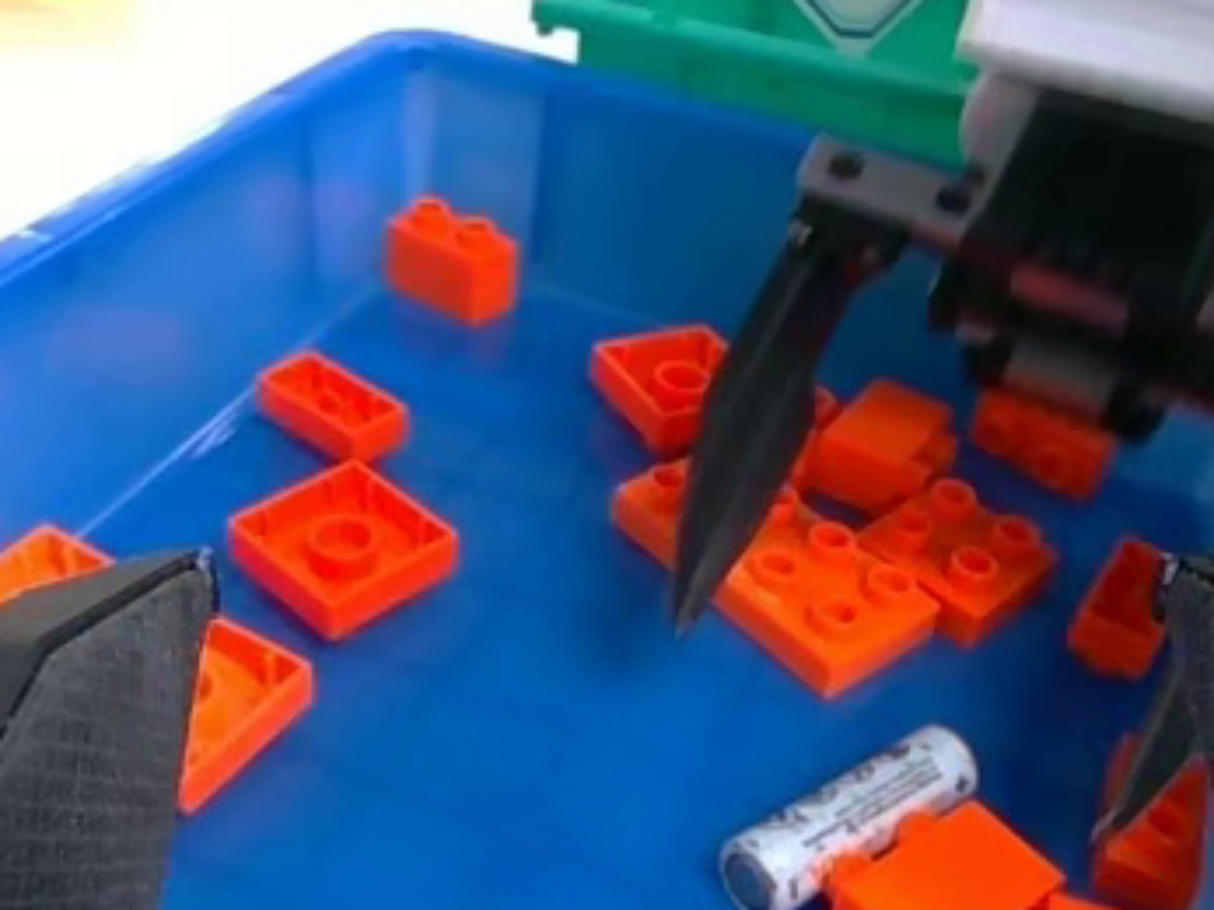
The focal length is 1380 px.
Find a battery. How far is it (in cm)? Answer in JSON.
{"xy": [778, 862], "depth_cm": 20.5}
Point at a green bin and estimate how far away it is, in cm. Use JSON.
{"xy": [792, 12], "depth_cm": 41.9}
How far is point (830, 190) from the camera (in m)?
0.232
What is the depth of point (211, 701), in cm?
22.1
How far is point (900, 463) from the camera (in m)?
0.283
